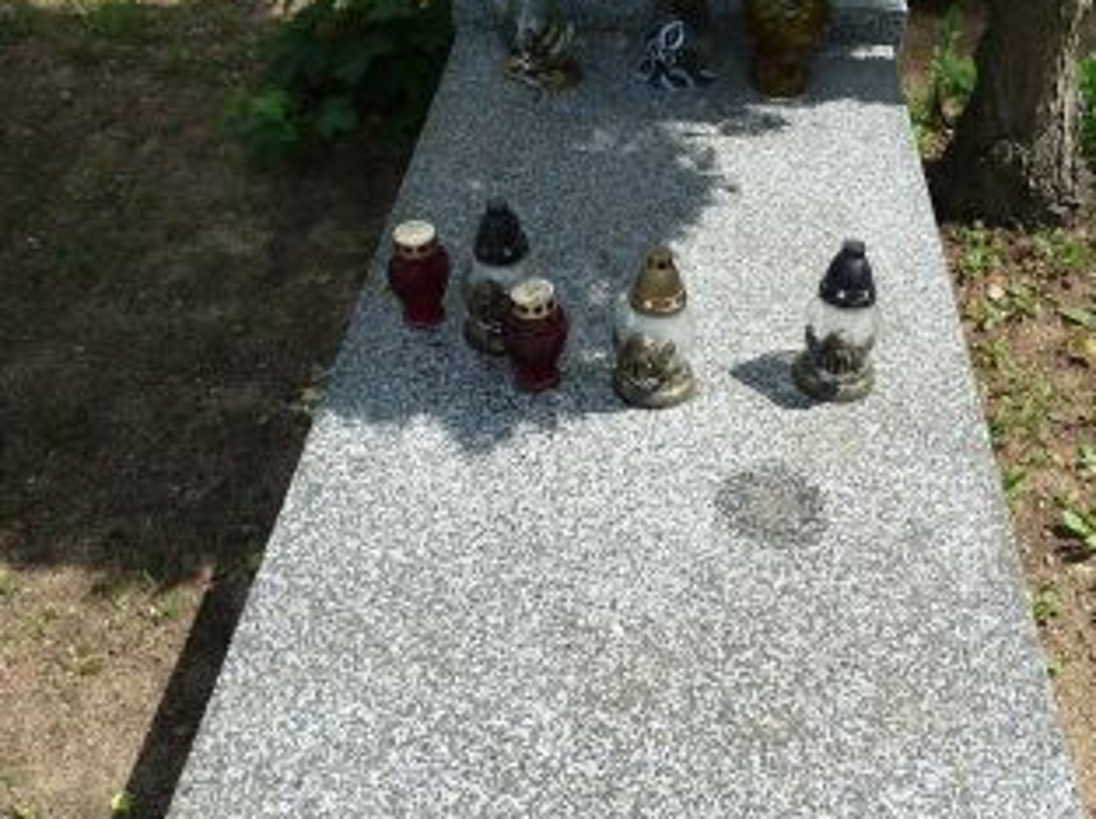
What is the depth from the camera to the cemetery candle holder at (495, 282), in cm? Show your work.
Edge pixels: (509, 203), (480, 352)
Actual span across the line of sight ≈ 21.2 cm
Span in the image = √((509 − 480)² + (352 − 203)²) = 152 px
Focal length ≈ 1210 px
Depth = focal length × actual span ÷ span in the image = 1210 × 21.2 ÷ 152 = 168.8 cm
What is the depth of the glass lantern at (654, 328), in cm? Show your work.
Edge pixels: (648, 252), (662, 409)
Actual span across the line of sight ≈ 21.7 cm
Span in the image = √((662 − 648)² + (409 − 252)²) = 158 px
Depth = focal length × actual span ÷ span in the image = 1210 × 21.7 ÷ 158 = 166.2 cm
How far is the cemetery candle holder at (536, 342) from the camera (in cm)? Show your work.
Edge pixels: (536, 276), (536, 392)
Actual span across the line of sight ≈ 15.7 cm
Span in the image = 392 − 276 = 116 px
Depth = focal length × actual span ÷ span in the image = 1210 × 15.7 ÷ 116 = 163.8 cm
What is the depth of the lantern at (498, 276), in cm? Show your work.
Edge pixels: (509, 202), (480, 352)
Actual span across the line of sight ≈ 21.3 cm
Span in the image = √((509 − 480)² + (352 − 202)²) = 153 px
Depth = focal length × actual span ÷ span in the image = 1210 × 21.3 ÷ 153 = 168.5 cm
